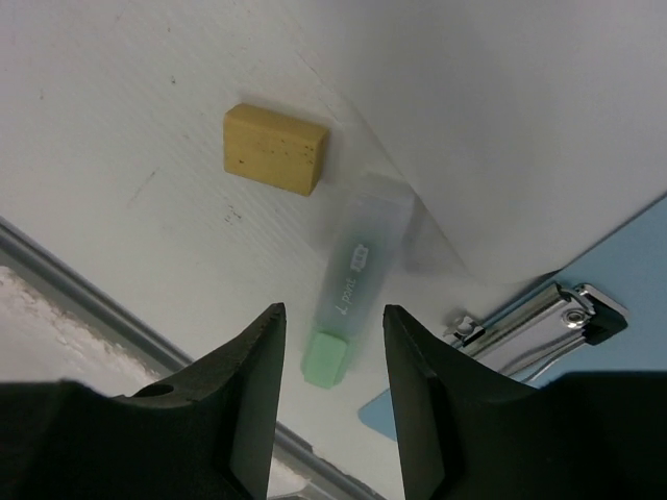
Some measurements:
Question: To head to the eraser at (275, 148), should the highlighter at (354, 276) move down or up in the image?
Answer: up

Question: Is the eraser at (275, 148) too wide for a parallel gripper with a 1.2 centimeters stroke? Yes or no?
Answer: yes

